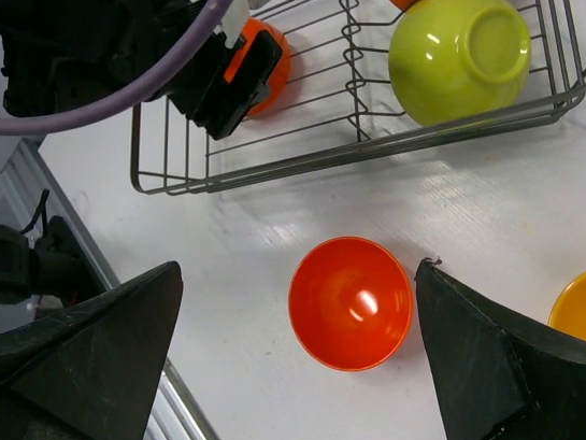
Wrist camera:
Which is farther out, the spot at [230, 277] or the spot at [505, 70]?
the spot at [230, 277]
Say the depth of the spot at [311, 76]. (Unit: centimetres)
47.3 centimetres
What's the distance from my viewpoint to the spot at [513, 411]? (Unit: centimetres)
7.3 centimetres
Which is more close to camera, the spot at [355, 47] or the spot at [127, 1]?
the spot at [127, 1]
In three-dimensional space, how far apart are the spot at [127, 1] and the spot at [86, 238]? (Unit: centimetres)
50.6 centimetres
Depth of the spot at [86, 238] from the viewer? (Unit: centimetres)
62.6 centimetres
